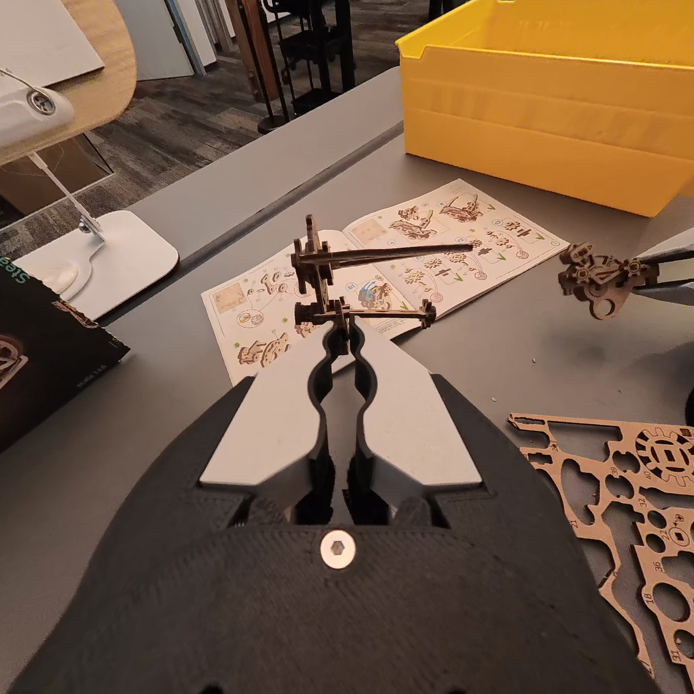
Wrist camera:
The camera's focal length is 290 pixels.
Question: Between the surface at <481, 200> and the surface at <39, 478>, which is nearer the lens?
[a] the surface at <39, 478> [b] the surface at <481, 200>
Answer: [a] the surface at <39, 478>

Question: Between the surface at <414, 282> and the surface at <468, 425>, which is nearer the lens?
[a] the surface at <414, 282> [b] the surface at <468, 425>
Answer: [b] the surface at <468, 425>

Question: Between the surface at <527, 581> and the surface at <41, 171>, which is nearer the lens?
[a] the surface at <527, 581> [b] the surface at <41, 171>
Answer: [a] the surface at <527, 581>

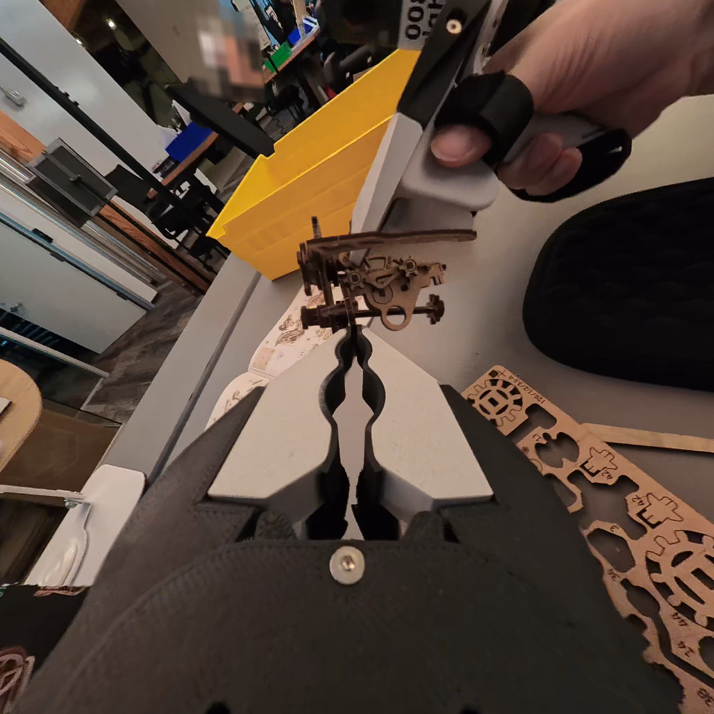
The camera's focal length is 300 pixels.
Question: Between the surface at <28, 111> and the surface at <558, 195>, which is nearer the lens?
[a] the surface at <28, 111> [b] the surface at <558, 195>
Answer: [b] the surface at <558, 195>

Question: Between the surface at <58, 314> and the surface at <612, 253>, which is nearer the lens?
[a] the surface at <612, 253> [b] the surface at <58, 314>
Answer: [a] the surface at <612, 253>

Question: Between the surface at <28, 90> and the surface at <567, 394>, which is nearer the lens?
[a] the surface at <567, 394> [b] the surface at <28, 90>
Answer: [a] the surface at <567, 394>

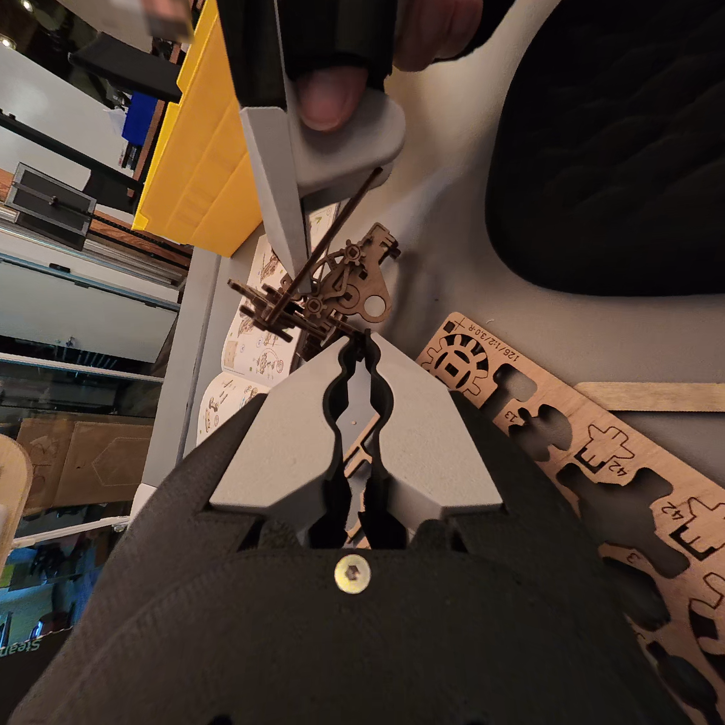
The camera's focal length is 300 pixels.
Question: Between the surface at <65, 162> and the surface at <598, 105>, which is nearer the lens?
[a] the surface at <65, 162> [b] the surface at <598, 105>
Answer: [b] the surface at <598, 105>

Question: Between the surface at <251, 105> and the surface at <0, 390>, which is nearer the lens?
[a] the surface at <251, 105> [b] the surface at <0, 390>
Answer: [a] the surface at <251, 105>

